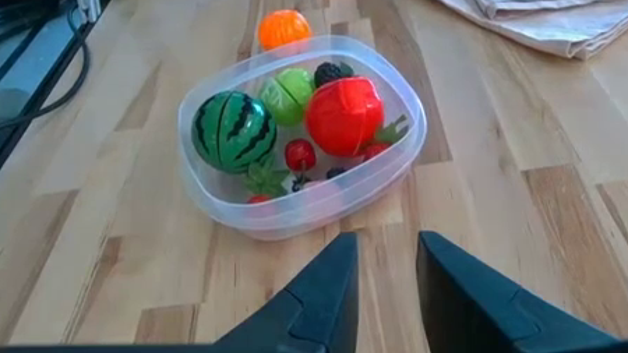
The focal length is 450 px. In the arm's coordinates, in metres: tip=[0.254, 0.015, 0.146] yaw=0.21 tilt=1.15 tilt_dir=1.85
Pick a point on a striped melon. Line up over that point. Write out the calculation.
Striped melon: at (235, 127)
Where the gripper would land: below the picture
Error right in the picture ≈ -0.104 m
Error up in the picture ≈ 0.173 m
Picture right, in the arm's axes = (cos(yaw), sin(yaw)) = (cos(0.21), sin(0.21)) = (0.978, 0.208)
Picture up, in the arm's axes = (-sin(yaw), cos(yaw)) = (-0.208, 0.978)
Move = error right · picture right + error up · picture up = -0.104 · (0.978, 0.208) + 0.173 · (-0.208, 0.978) = (-0.138, 0.148) m
Target = tip + move = (0.254, 0.015) + (-0.138, 0.148) = (0.116, 0.163) m
Length of the move = √((-0.138)² + 0.148²) = 0.202 m
Lined up to begin with (within 0.02 m)? 0.202 ≥ 0.02, so no
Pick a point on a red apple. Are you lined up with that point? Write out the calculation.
Red apple: at (345, 113)
Where the gripper would land: below the picture
Error right in the picture ≈ -0.030 m
Error up in the picture ≈ 0.179 m
Picture right, in the arm's axes = (cos(yaw), sin(yaw)) = (cos(0.21), sin(0.21)) = (0.978, 0.208)
Picture up, in the arm's axes = (-sin(yaw), cos(yaw)) = (-0.208, 0.978)
Move = error right · picture right + error up · picture up = -0.030 · (0.978, 0.208) + 0.179 · (-0.208, 0.978) = (-0.067, 0.169) m
Target = tip + move = (0.254, 0.015) + (-0.067, 0.169) = (0.187, 0.184) m
Length of the move = √((-0.067)² + 0.169²) = 0.182 m
Lined up (within 0.02 m)? 0.182 ≥ 0.02, so no
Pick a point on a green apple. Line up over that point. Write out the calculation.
Green apple: at (289, 95)
Where the gripper would land: below the picture
Error right in the picture ≈ -0.072 m
Error up in the picture ≈ 0.206 m
Picture right, in the arm's axes = (cos(yaw), sin(yaw)) = (cos(0.21), sin(0.21)) = (0.978, 0.208)
Picture up, in the arm's axes = (-sin(yaw), cos(yaw)) = (-0.208, 0.978)
Move = error right · picture right + error up · picture up = -0.072 · (0.978, 0.208) + 0.206 · (-0.208, 0.978) = (-0.113, 0.186) m
Target = tip + move = (0.254, 0.015) + (-0.113, 0.186) = (0.141, 0.201) m
Length of the move = √((-0.113)² + 0.186²) = 0.218 m
Lined up to begin with (within 0.02 m)? 0.218 ≥ 0.02, so no
